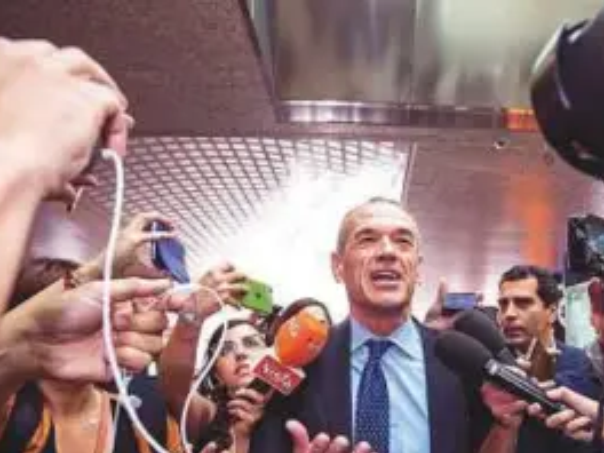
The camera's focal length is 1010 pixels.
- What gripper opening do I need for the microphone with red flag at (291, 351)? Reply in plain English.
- For the microphone with red flag at (291, 351), the width is 0.08 meters.
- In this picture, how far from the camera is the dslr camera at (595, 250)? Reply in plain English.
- From the viewpoint of this photo, the dslr camera at (595, 250) is 1.35 meters away.
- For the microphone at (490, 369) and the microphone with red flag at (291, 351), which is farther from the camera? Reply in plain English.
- Ranking the microphone at (490, 369) and the microphone with red flag at (291, 351) by depth, the farther comes out as the microphone with red flag.
